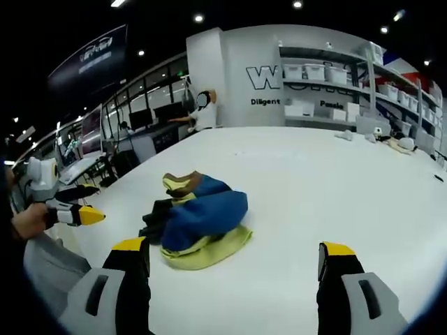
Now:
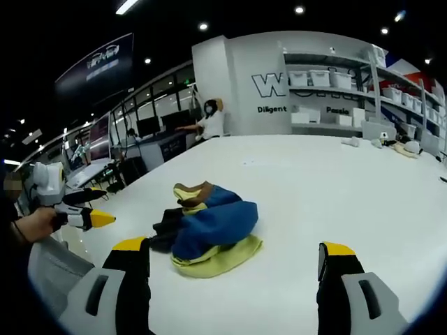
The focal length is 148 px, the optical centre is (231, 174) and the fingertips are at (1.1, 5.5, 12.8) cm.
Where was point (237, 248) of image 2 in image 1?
[226, 238]
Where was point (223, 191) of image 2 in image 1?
[212, 181]
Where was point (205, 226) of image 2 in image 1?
[193, 216]
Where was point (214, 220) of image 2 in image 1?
[202, 210]
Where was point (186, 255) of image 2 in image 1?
[175, 247]
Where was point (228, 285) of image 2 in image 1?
[218, 277]
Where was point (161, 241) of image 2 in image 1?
[151, 233]
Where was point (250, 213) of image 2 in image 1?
[239, 203]
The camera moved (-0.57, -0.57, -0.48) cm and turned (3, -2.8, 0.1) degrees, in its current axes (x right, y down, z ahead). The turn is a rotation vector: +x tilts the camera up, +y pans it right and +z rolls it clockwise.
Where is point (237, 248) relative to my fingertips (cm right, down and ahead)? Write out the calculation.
Same point in image 1: (226, 238)
Lens distortion: small
Corrected for the turn = (226, 238) rotated by (-3, 2.8, -0.1) degrees = (233, 247)
Shift in x = 233 − 237 = -4 px, too small to triangulate
Depth ≈ 22.9 cm
Right of the camera ≈ 1.0 cm
Down from the camera ≈ 12.5 cm
Offset = (right, down, depth) − fingertips = (1.0, 12.5, 22.9) − (1.1, 5.5, 12.8) = (-0.1, 7.0, 10.1) cm
If I closed now, would that point be between the fingertips? no
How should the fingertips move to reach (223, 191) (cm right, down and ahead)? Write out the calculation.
Same point in image 1: (212, 181)
Lens distortion: small
Corrected for the turn = (212, 181) rotated by (-3, 2.8, -0.1) degrees = (219, 189)
Shift in x = 219 − 223 = -4 px, too small to triangulate
Depth ≈ 27.5 cm
Right of the camera = (x − centre x) × depth ÷ focal length = (223 − 231) × 27.5 ÷ 148 = -1.5 cm
Down from the camera = (y − centre y) × depth ÷ focal length = (191 − 174) × 27.5 ÷ 148 = 3.2 cm
Offset = (right, down, depth) − fingertips = (-1.5, 3.2, 27.5) − (1.1, 5.5, 12.8) = (-2.6, -2.3, 14.7) cm
If I closed now, would that point be between the fingertips? no
